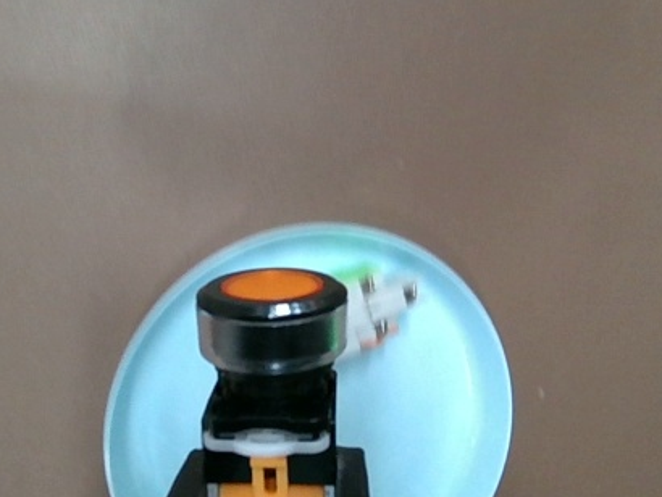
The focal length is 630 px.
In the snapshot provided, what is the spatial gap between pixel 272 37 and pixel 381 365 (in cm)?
15.5

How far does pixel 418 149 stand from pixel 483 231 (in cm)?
5.1

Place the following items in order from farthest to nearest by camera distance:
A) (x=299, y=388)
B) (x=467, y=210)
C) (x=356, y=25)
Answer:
(x=467, y=210) > (x=356, y=25) > (x=299, y=388)

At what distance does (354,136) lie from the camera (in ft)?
0.927

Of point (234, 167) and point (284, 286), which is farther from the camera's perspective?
point (234, 167)

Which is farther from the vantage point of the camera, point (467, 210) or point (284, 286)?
point (467, 210)

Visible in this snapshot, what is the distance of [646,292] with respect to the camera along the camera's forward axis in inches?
13.00

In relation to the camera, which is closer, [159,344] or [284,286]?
[284,286]

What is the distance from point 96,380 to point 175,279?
0.054 m

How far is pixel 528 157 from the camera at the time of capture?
0.306 meters

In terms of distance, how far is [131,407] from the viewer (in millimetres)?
263

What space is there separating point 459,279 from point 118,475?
0.170m

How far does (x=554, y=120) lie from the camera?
0.307 meters

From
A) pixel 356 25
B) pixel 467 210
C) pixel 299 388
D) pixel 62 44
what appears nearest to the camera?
pixel 299 388

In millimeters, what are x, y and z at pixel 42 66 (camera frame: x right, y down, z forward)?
(-116, -73, 247)

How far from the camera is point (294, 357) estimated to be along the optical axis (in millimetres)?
134

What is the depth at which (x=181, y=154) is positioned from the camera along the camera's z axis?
0.866ft

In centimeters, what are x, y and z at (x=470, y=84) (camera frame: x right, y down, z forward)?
(6.5, -7.7, 29.5)

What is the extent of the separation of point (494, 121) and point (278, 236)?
0.119m

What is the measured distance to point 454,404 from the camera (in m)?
0.302

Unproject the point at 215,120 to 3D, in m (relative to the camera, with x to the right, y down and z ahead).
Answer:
(-0.049, -0.055, 0.266)

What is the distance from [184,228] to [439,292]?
11.9 cm

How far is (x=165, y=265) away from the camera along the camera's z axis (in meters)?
0.266
